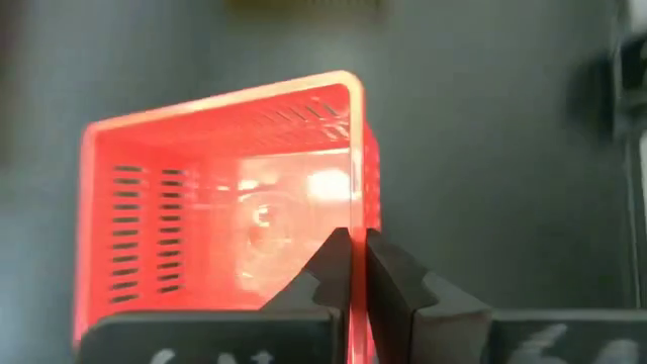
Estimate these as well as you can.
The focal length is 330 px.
Seen from the camera, the spot at pixel (69, 27) lies at a depth of 22.1 cm.
The estimated depth of the spot at pixel (494, 76) from the camera is 22.9 cm.
Relative to the camera, the spot at pixel (594, 70) sits at a depth of 23.1 cm.
The photo places the spot at pixel (495, 229) at a depth of 22.3 cm.
